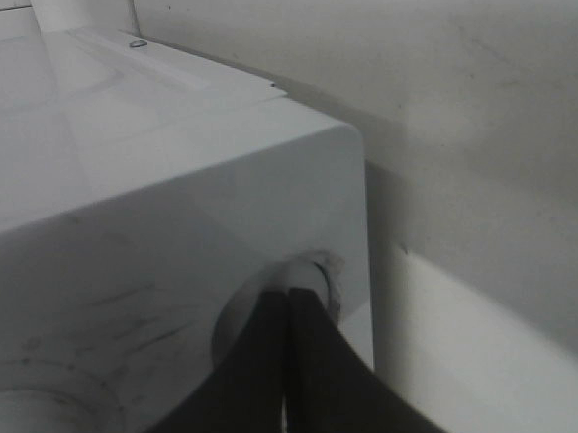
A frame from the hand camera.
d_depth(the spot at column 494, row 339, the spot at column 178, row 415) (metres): 0.058
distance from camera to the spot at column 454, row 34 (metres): 0.106
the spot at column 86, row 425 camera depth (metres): 0.096
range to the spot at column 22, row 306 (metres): 0.088
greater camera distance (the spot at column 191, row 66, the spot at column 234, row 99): spot at column 191, row 66
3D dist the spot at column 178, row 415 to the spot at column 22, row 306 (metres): 0.038
